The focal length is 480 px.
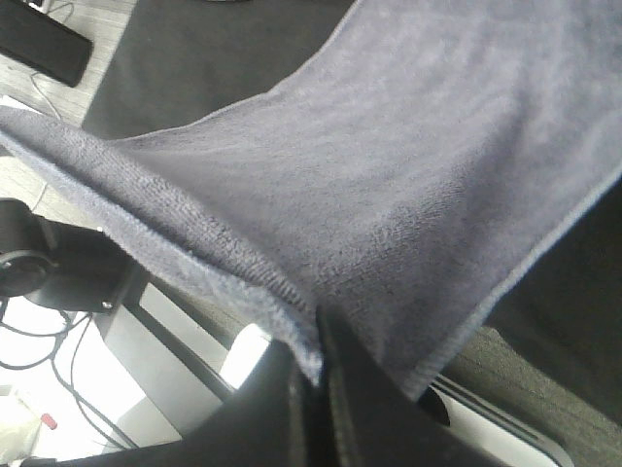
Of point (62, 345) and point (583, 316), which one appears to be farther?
point (62, 345)

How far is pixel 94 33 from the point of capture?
1.783 m

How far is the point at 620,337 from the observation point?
0.351 meters

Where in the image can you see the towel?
(407, 165)

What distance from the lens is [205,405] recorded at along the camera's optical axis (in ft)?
1.701

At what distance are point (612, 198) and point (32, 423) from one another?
1.237 meters

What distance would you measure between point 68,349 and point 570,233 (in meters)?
0.611

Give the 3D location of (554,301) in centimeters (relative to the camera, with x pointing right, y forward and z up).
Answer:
(18.6, 37.5, -6.4)

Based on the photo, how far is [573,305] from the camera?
36.8 cm

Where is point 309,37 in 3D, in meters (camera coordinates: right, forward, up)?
(-0.002, 0.550, 0.202)

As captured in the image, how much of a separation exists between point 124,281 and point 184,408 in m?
0.180

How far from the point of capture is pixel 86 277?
0.569 metres

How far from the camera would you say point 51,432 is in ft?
3.571

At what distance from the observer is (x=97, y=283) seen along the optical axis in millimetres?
584

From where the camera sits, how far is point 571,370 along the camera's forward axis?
36.2 cm

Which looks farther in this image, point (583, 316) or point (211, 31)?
point (211, 31)

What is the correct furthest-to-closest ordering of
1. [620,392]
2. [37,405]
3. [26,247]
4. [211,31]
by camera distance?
[37,405]
[211,31]
[26,247]
[620,392]

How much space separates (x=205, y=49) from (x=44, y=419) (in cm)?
94.7
